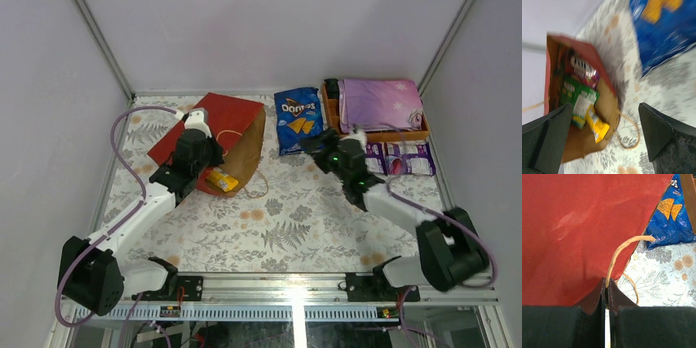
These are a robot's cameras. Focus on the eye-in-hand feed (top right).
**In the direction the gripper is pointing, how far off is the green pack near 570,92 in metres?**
about 0.219 meters

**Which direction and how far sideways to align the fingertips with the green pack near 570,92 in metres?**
left by 0.120 meters

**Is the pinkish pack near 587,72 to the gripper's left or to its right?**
left

